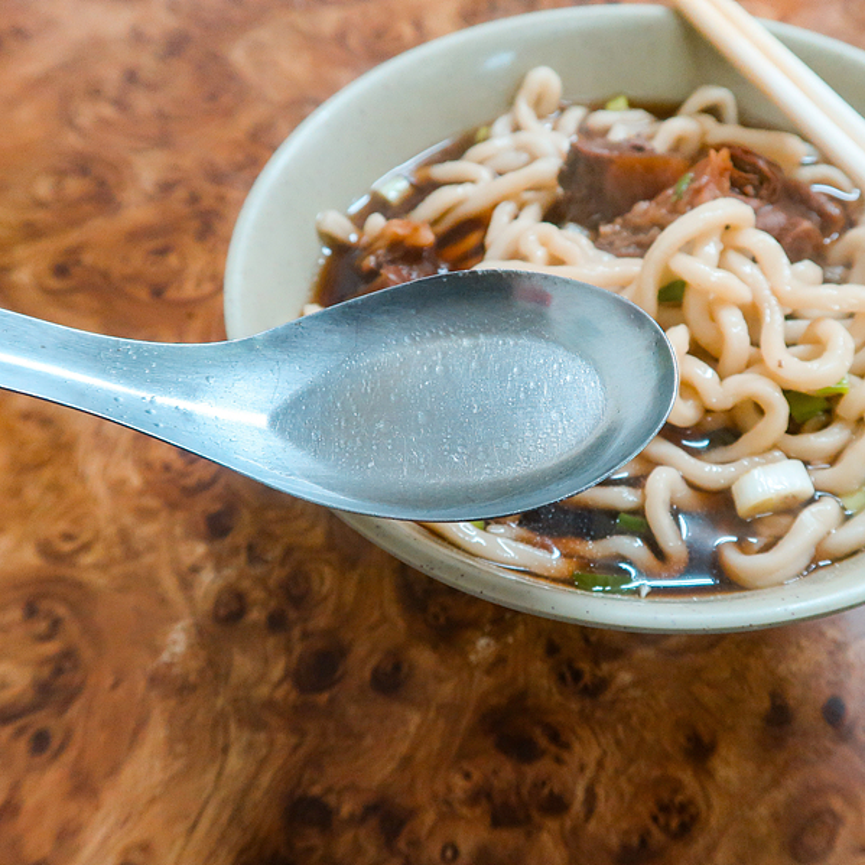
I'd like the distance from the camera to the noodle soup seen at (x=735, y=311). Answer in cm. 18.4
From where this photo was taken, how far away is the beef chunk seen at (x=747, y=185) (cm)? 21.0
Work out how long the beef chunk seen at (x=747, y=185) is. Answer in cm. 5.3
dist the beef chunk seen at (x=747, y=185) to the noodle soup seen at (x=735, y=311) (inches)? 1.6
